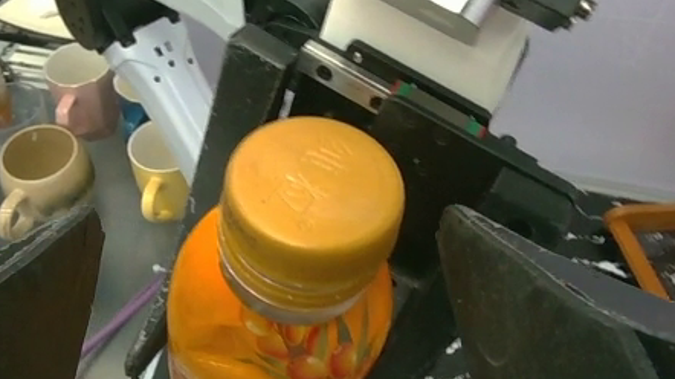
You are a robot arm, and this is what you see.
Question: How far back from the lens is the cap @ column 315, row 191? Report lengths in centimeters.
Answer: 12.3 cm.

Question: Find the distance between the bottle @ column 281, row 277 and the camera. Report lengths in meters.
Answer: 0.123 m.

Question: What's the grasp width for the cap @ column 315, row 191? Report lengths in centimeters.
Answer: 3.7 cm.

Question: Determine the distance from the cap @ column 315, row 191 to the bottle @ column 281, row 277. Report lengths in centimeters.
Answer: 1.9 cm.

